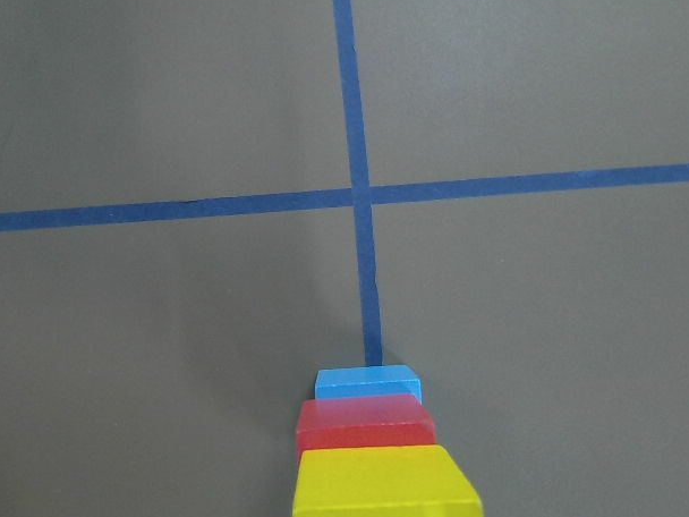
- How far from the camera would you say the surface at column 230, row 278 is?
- 11.2 in
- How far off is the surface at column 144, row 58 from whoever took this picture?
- 11.4 in
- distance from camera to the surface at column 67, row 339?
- 11.0 in
